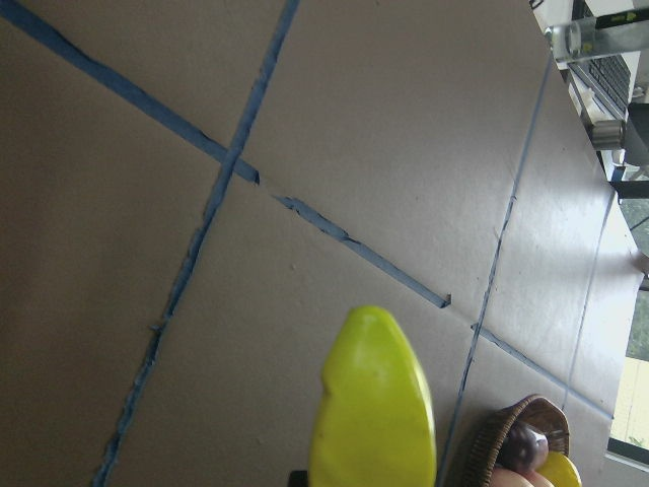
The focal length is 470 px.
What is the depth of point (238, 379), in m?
0.322
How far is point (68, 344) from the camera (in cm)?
24.3
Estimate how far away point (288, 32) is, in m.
0.326
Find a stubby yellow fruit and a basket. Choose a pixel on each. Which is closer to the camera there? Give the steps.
Stubby yellow fruit: at (372, 440), depth: about 13.6 cm
Basket: at (534, 410), depth: about 64.0 cm
Depths: 13.6 < 64.0
Answer: stubby yellow fruit
